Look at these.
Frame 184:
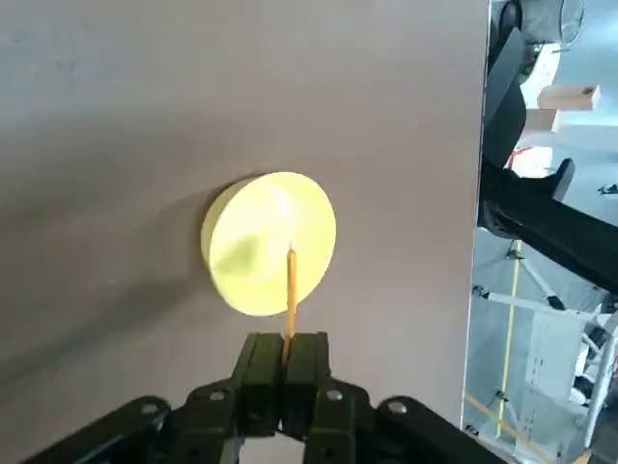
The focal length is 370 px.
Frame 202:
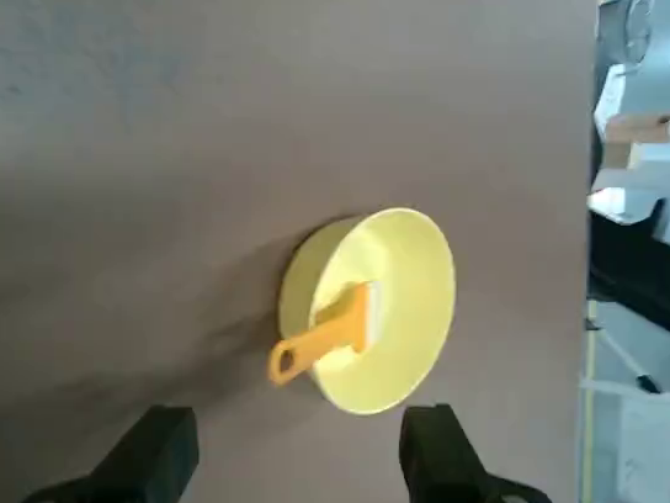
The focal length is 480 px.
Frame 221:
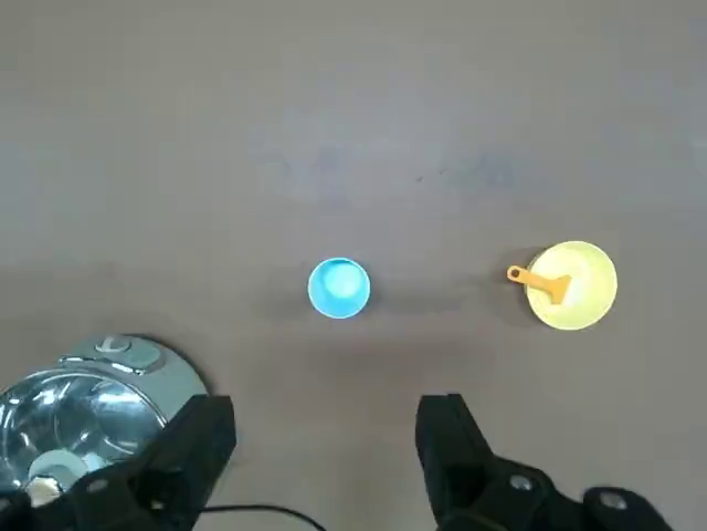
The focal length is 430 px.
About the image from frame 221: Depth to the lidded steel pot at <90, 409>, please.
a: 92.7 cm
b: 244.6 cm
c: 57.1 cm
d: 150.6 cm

c

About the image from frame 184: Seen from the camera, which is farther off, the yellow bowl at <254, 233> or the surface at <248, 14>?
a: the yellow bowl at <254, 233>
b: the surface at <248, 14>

a

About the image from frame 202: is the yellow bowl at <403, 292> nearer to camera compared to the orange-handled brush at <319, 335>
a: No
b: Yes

a

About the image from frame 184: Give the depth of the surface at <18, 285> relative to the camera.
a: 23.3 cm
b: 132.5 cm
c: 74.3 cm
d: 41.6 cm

a

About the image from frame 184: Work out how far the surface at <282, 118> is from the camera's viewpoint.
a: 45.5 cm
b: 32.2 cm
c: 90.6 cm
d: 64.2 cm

b

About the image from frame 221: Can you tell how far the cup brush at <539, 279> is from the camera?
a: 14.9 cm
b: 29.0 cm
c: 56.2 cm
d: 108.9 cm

c

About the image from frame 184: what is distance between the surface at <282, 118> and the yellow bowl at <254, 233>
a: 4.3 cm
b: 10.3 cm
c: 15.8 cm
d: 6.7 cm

b

